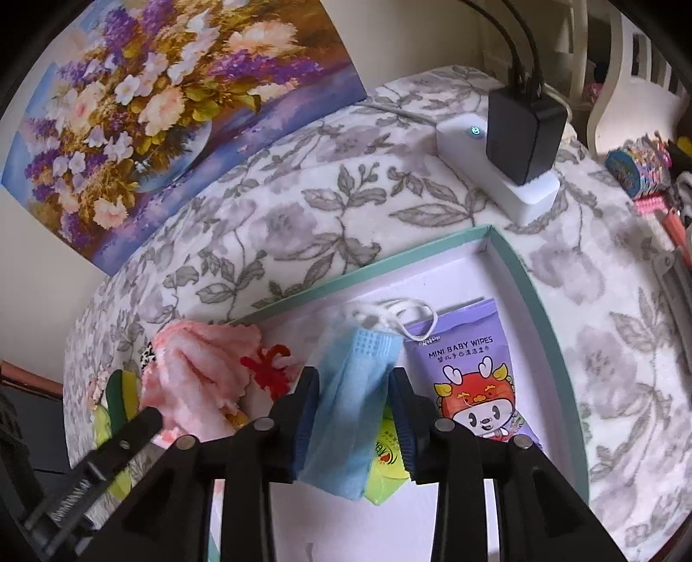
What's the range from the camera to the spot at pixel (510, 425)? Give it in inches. around 4.2 inches
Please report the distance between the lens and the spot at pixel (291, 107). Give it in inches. around 10.7 inches
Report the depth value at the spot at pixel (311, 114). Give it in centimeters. around 28.7 centimeters
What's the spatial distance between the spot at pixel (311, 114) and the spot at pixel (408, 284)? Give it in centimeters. around 27.8 centimeters
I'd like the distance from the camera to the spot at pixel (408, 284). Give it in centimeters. around 18.2 centimeters
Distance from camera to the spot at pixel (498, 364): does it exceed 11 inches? no
